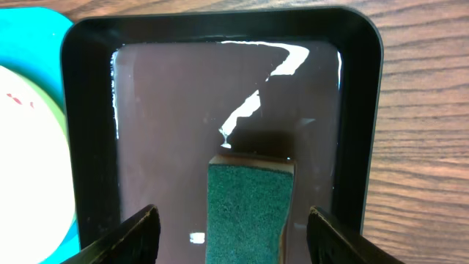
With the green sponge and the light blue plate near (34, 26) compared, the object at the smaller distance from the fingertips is the green sponge.
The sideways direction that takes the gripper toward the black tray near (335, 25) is right.
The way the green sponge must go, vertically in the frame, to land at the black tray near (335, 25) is up.
